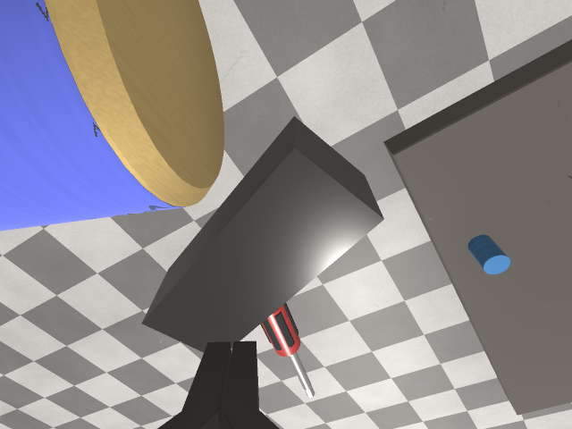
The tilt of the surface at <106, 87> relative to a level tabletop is 45°.
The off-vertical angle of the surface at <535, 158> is 90°.
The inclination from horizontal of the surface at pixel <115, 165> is 20°.
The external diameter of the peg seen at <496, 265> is 10 millimeters.
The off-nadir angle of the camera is 32°.
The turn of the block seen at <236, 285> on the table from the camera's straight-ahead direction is 37°.
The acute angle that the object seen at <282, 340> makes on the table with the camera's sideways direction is 73°.
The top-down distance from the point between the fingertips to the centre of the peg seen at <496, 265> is 105 millimeters.
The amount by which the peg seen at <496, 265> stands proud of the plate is 13 millimeters.
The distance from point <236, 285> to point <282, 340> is 64 millimeters.
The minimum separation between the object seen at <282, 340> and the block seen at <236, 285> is 6 millimeters.
